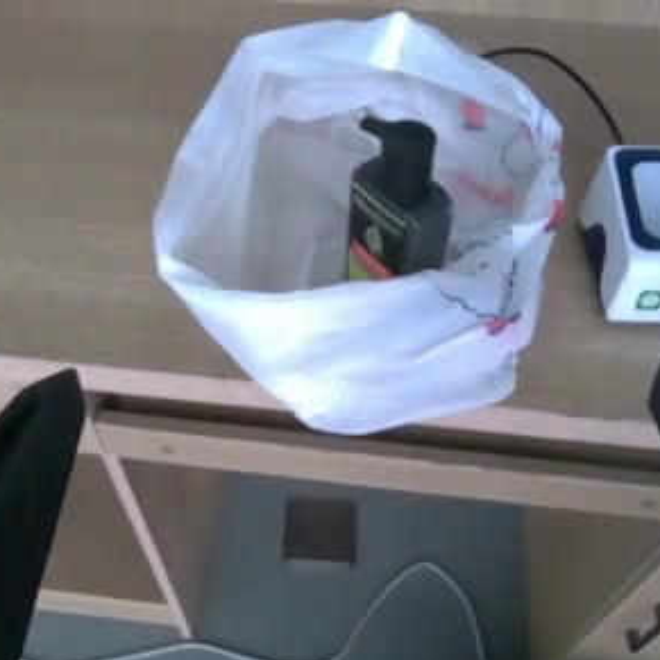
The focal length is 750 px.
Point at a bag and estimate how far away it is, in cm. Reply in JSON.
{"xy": [377, 352], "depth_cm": 42.2}
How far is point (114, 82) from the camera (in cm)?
67.3
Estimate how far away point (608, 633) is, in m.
0.849
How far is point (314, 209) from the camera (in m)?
0.566
